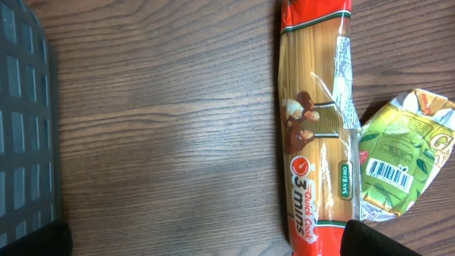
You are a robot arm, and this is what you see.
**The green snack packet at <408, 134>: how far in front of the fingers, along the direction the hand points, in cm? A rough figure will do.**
15

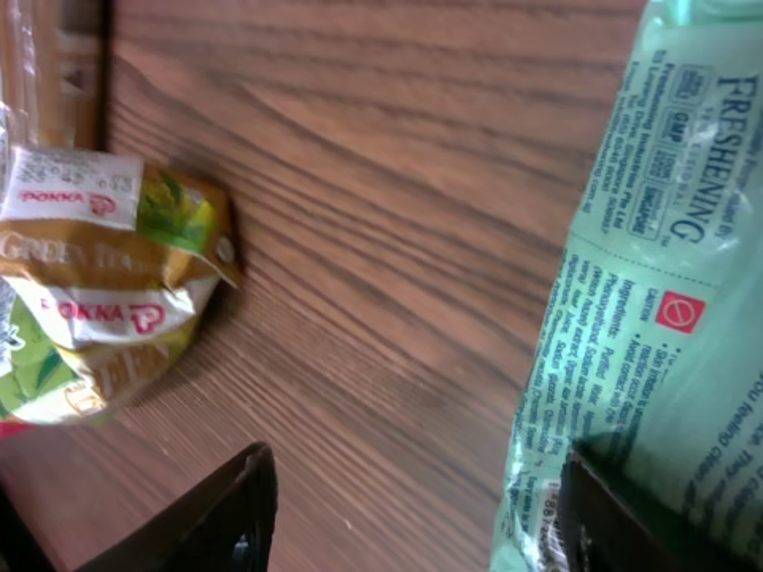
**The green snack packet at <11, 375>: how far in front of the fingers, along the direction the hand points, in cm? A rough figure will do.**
7

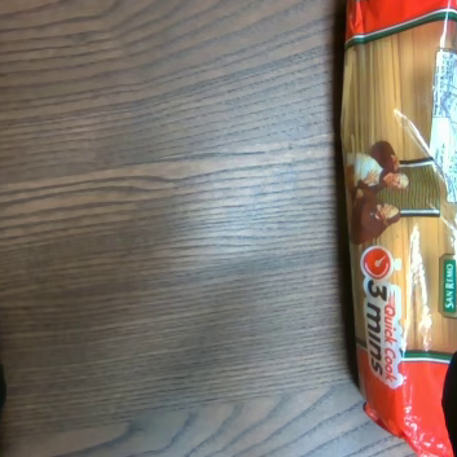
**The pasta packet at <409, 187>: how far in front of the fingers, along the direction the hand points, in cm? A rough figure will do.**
14

